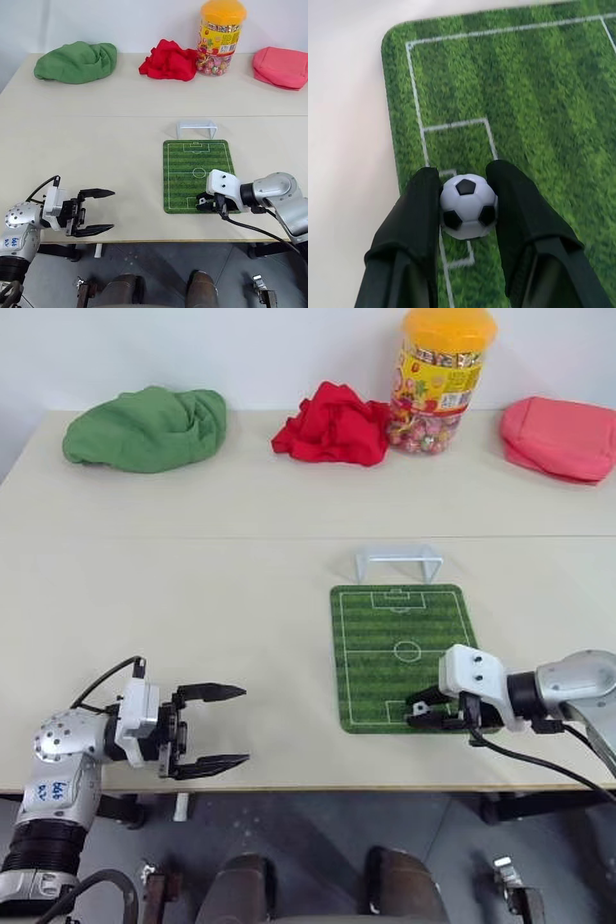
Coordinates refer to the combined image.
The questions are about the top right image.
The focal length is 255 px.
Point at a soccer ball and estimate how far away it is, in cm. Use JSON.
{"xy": [468, 205], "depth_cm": 8.0}
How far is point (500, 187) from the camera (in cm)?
8.2
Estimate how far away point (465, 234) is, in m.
0.08
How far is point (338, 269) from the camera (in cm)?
10.3
